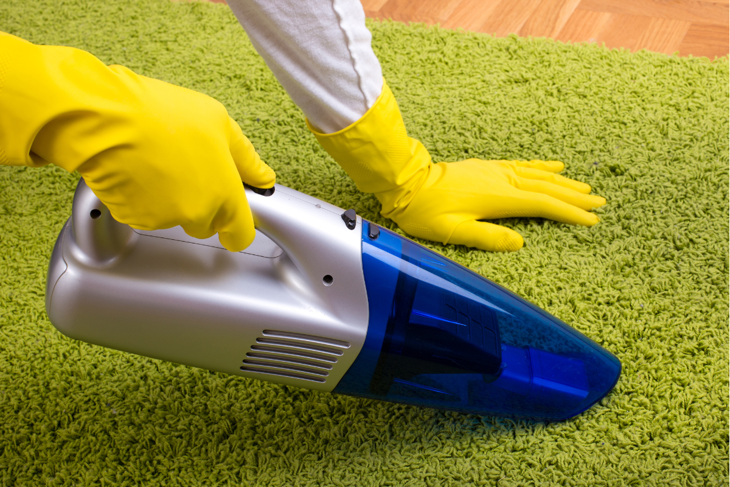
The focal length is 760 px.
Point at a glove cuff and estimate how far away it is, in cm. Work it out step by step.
Location: (379, 154)
Edge pixels: (358, 121), (410, 200)
Size in the image = sqrt((410 - 358)^2 + (200 - 121)^2) = 95 px
Actual size: about 8.1 cm
Distance = focal length * actual size / size in the image = 760 * 8.1 / 95 = 64.8 cm
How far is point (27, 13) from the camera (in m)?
0.93
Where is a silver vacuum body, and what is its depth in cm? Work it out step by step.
Location: (219, 290)
Edge pixels: (48, 277), (365, 301)
Size in the image = sqrt((365 - 48)^2 + (301 - 277)^2) = 318 px
Actual size: about 20.8 cm
Distance = focal length * actual size / size in the image = 760 * 20.8 / 318 = 49.7 cm
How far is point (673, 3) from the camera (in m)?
0.92
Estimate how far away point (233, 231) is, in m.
0.48
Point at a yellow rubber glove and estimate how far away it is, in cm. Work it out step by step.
Location: (452, 185)
Edge pixels: (309, 128), (596, 222)
Size in the image = sqrt((596 - 309)^2 + (222 - 128)^2) = 302 px
Actual size: about 27.1 cm
Distance = focal length * actual size / size in the image = 760 * 27.1 / 302 = 68.2 cm
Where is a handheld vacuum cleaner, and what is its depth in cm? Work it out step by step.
Location: (322, 311)
Edge pixels: (50, 259), (620, 368)
Size in the image = sqrt((620 - 50)^2 + (368 - 259)^2) = 580 px
Actual size: about 38.8 cm
Distance = focal length * actual size / size in the image = 760 * 38.8 / 580 = 50.8 cm
